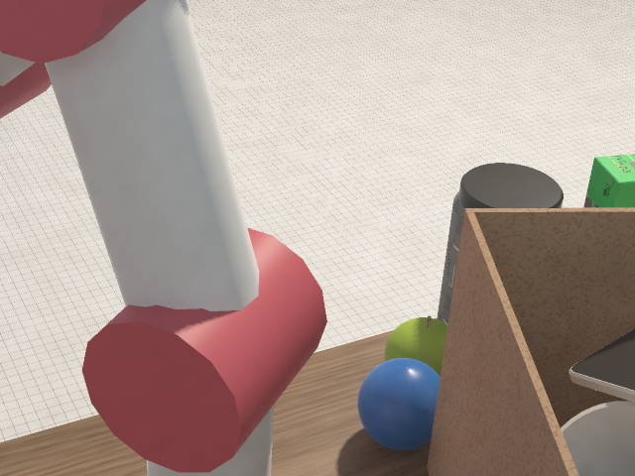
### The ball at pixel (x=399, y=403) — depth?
78.4 cm

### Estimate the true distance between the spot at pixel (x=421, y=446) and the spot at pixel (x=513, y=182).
21.6 cm

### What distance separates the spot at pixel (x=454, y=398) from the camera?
72.1 cm

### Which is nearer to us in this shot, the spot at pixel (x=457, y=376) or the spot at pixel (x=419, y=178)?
the spot at pixel (x=457, y=376)

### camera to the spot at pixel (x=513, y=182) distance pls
86.5 cm

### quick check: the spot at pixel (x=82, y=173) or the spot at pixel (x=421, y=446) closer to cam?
the spot at pixel (x=82, y=173)

